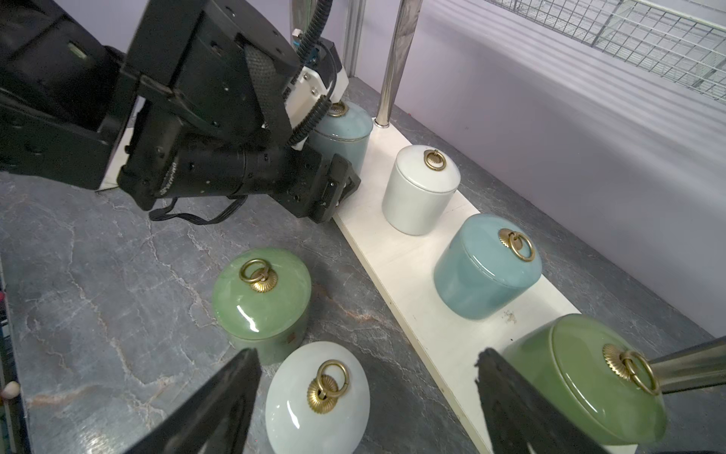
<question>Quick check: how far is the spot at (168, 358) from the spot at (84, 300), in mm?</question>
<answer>Close to 108 mm.</answer>
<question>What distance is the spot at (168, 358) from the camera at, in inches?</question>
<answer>I'd estimate 9.6 in.</answer>
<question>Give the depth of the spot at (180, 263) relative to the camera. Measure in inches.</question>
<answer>Roughly 11.9 in.</answer>
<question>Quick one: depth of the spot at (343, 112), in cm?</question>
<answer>Around 26.4 cm.</answer>
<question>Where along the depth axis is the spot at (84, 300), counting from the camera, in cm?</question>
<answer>25.8 cm.</answer>
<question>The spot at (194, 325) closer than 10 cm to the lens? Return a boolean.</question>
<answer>false</answer>
